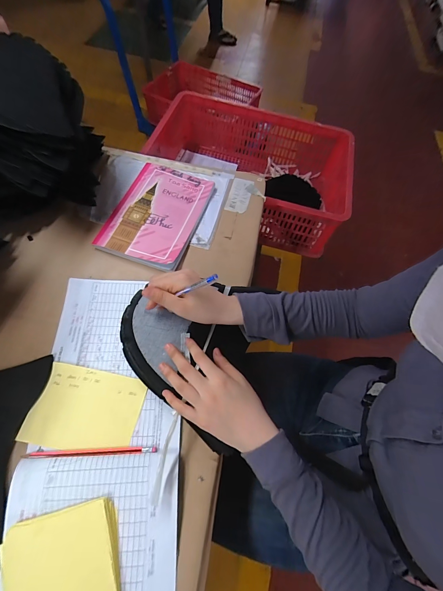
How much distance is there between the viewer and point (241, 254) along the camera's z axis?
54.7 centimetres

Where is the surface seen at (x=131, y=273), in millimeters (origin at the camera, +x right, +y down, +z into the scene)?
(-171, -42, 511)

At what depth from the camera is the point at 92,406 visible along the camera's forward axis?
1.303 feet

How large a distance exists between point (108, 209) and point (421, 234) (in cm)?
184.2

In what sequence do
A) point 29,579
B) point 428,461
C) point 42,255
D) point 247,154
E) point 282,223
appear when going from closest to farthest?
1. point 428,461
2. point 29,579
3. point 42,255
4. point 282,223
5. point 247,154

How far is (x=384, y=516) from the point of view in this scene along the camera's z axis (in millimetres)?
355

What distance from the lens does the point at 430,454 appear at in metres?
0.23

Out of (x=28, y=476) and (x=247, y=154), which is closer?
(x=28, y=476)

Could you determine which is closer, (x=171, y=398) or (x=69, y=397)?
(x=171, y=398)

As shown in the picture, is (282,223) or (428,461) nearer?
(428,461)

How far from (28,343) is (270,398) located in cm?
44.5

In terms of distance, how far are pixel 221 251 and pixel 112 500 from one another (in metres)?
0.43

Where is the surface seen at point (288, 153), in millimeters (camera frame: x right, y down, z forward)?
(243, -518, 972)

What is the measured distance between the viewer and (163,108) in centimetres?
145.1

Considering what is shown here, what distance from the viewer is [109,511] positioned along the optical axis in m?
0.34

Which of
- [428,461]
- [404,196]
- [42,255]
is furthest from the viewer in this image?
[404,196]

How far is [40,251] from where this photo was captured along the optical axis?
514mm

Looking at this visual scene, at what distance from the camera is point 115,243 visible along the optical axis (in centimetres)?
51.1

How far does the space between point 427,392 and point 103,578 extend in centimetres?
41.3

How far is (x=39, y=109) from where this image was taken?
0.42 m

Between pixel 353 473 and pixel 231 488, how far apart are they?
21.1 cm

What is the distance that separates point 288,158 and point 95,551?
1120 mm

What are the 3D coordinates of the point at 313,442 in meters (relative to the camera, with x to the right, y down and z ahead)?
(0.149, 0.237, 0.433)
